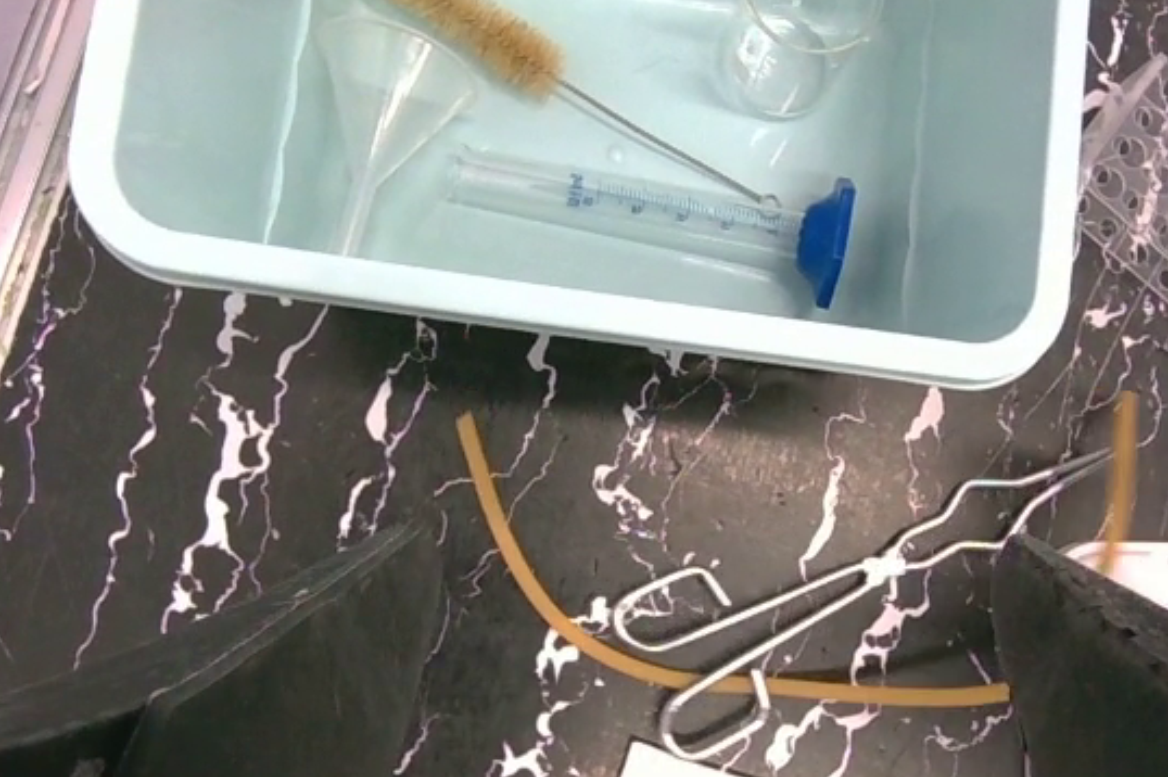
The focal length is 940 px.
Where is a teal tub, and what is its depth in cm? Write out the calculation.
Position in the image: (580, 317)
Opposite edges: (70, 146), (1080, 146)
Span in pixels = 1080 − 70 = 1010 px
Actual span ≈ 29.1 cm
Distance = focal length × actual span ÷ span in pixels = 940 × 29.1 ÷ 1010 = 27.1 cm
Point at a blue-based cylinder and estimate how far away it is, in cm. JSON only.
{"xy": [656, 209], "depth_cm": 41.3}
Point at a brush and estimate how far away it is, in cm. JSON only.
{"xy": [459, 18], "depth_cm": 39.6}
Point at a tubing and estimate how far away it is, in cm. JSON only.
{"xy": [537, 606], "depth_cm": 39.6}
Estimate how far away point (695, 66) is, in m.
0.424
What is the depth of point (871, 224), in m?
0.415
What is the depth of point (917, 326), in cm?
37.5
